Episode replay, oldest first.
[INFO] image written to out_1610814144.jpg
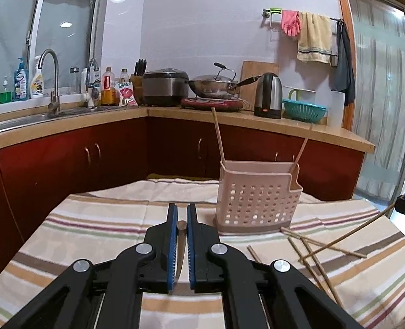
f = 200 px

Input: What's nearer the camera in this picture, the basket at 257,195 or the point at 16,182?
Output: The basket at 257,195 is nearer.
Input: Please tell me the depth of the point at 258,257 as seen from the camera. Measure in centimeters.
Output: 33.9 cm, roughly.
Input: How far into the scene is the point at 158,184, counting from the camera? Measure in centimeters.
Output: It's about 62.9 cm away.
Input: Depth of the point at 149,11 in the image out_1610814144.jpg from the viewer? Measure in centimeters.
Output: The camera is 139.9 cm from the point at 149,11 in the image out_1610814144.jpg.
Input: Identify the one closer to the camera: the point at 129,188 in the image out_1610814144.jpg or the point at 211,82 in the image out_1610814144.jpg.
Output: It looks like the point at 129,188 in the image out_1610814144.jpg is nearer.
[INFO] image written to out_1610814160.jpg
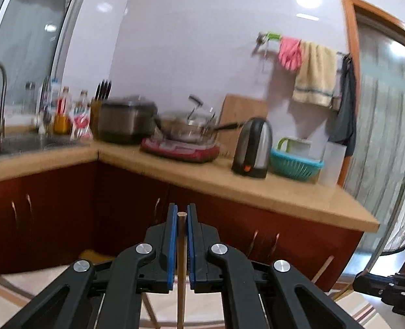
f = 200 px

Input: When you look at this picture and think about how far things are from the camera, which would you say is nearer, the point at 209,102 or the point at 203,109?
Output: The point at 203,109 is closer to the camera.
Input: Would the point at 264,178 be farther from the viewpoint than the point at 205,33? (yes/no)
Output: No
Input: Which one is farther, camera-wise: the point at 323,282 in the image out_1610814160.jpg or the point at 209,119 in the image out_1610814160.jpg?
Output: My answer is the point at 209,119 in the image out_1610814160.jpg.
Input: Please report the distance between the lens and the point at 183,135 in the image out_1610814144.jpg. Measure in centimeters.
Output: Somewhere near 97.6 cm.
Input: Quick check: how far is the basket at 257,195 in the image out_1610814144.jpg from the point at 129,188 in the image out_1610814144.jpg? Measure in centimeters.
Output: Around 39.2 cm, point to point.
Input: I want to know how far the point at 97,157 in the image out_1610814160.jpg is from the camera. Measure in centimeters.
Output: Maybe 75.6 cm.
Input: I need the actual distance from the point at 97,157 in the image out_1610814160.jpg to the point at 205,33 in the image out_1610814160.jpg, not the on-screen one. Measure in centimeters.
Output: Just about 99.2 cm.
